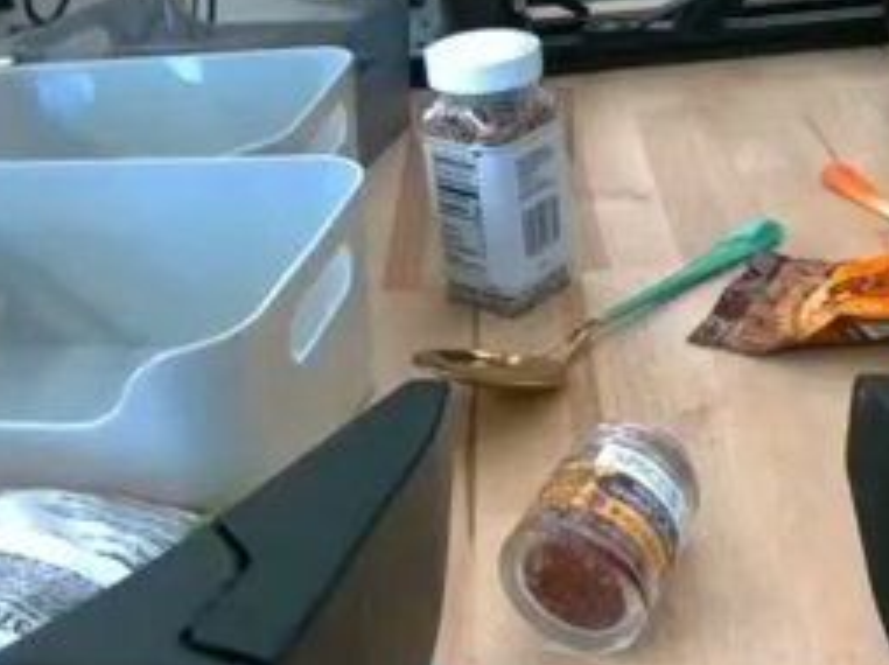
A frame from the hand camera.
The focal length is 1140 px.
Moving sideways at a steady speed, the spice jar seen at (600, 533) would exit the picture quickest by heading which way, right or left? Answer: right
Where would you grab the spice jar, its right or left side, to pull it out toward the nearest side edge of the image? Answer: right
